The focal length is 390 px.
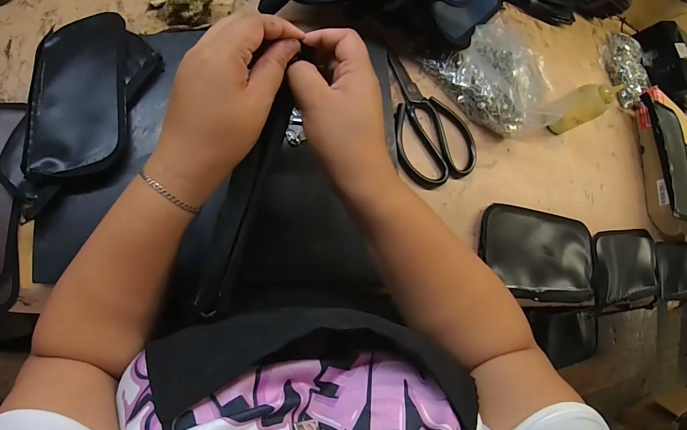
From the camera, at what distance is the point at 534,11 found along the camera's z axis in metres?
0.567

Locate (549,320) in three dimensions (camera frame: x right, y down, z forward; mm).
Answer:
(457, 211, 746)

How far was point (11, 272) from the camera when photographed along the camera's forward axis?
32.0 centimetres

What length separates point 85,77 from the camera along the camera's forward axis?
355 millimetres

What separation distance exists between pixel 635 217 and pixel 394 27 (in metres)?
0.536

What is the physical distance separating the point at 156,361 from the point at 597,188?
26.18 inches

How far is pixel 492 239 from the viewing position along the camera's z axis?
477mm

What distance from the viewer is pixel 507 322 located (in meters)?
0.310

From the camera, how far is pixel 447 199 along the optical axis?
0.470m

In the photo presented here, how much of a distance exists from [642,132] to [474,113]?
469mm

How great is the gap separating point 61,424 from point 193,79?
0.227 m

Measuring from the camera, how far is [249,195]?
27.4 centimetres

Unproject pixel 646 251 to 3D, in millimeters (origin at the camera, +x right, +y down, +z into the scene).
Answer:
(563, 39, 559)

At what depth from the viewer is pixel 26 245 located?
1.091ft

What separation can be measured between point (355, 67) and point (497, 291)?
214mm

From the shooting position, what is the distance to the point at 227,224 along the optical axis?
0.267 meters

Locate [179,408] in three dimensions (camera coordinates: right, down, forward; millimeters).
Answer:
(-93, 110, 190)

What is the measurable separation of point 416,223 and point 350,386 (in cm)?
12.8
